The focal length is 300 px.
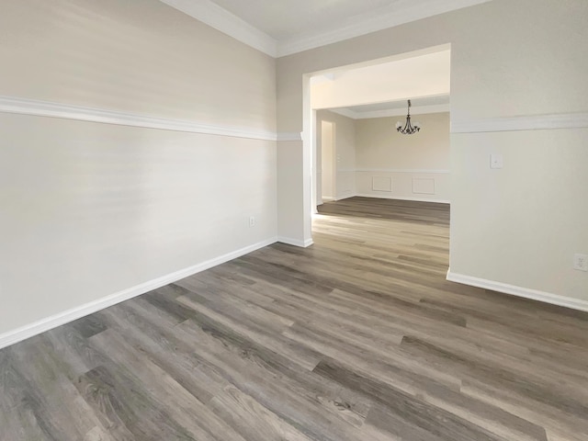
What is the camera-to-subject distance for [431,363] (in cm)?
165

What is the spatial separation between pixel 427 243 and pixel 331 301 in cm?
234

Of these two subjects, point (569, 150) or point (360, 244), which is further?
point (360, 244)

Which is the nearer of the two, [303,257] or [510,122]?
[510,122]

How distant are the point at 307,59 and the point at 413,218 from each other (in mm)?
3772

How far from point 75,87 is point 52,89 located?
140 mm

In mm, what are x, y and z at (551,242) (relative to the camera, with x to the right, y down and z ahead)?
(2032, 170, 2334)

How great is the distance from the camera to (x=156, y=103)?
254 cm

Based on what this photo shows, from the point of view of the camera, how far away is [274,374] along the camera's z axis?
1.57 meters

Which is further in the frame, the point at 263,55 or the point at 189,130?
the point at 263,55

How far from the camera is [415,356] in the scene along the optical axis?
1711mm

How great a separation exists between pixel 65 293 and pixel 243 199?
6.36ft

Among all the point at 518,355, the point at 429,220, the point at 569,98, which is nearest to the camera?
the point at 518,355

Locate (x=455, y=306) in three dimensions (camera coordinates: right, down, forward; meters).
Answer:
(1.26, 0.67, 2.31)

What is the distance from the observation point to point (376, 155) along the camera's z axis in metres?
9.37

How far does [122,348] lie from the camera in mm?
1788

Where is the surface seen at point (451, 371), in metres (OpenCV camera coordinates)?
(0.84, 0.81, 1.58)

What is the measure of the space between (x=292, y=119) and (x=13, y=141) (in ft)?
8.99

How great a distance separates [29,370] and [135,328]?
1.80 feet

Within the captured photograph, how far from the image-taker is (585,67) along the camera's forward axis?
212 centimetres

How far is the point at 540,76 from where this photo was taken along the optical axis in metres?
2.27

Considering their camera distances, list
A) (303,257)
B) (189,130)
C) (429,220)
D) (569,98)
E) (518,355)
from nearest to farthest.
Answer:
(518,355)
(569,98)
(189,130)
(303,257)
(429,220)

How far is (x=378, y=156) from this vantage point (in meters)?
9.34
